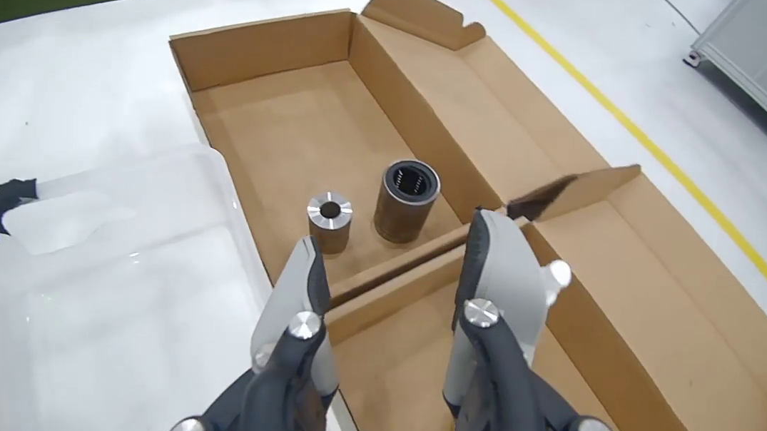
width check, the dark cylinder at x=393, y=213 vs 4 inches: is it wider No.
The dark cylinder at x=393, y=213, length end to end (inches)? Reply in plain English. around 3.3 inches
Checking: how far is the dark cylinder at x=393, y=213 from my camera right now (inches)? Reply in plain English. Roughly 12.3 inches.
